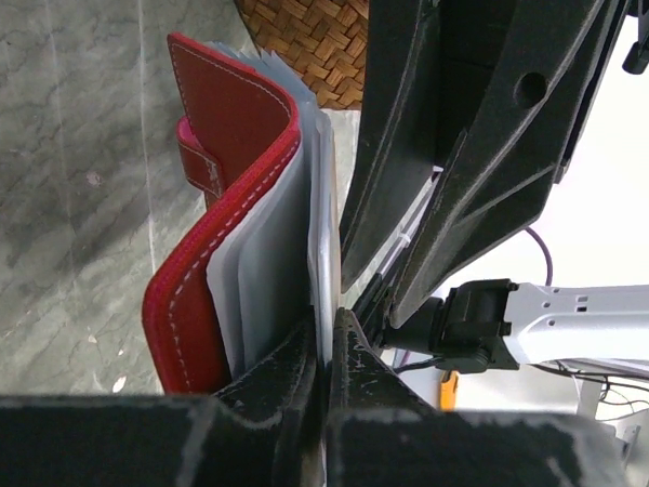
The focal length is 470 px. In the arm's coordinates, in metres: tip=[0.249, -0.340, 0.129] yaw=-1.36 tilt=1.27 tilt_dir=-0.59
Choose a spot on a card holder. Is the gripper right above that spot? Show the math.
Card holder: pixel (227, 107)
Going straight down, the gripper lands at: (86, 283)
Gap right in the picture ≈ -0.006 m (measured parallel to the ground, though from here the point appears right of the landing spot)
Gap up in the picture ≈ 0.065 m
Picture right, in the arm's axes = (cos(yaw), sin(yaw)) = (cos(-1.36), sin(-1.36)) = (0.209, -0.978)
Picture up, in the arm's axes = (-sin(yaw), cos(yaw)) = (0.978, 0.209)
Move = gap right * picture right + gap up * picture up = -0.006 * (0.209, -0.978) + 0.065 * (0.978, 0.209) = (0.062, 0.019) m
New position = tip + move = (0.249, -0.340) + (0.062, 0.019) = (0.311, -0.321) m
Length of the move = sqrt(0.062^2 + 0.019^2) = 0.065 m
Lined up (within 0.02 m)? 0.065 >= 0.02, so no
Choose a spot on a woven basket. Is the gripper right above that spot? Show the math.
Woven basket: pixel (310, 30)
Going straight down, the gripper lands at: (86, 283)
Gap right in the picture ≈ 0.111 m
Gap up in the picture ≈ 0.126 m
Picture right, in the arm's axes = (cos(yaw), sin(yaw)) = (cos(-1.36), sin(-1.36)) = (0.209, -0.978)
Picture up, in the arm's axes = (-sin(yaw), cos(yaw)) = (0.978, 0.209)
Move = gap right * picture right + gap up * picture up = 0.111 * (0.209, -0.978) + 0.126 * (0.978, 0.209) = (0.146, -0.082) m
New position = tip + move = (0.249, -0.340) + (0.146, -0.082) = (0.395, -0.422) m
Length of the move = sqrt(0.146^2 + (-0.082)^2) = 0.167 m
Lined up (within 0.02 m)? 0.167 >= 0.02, so no
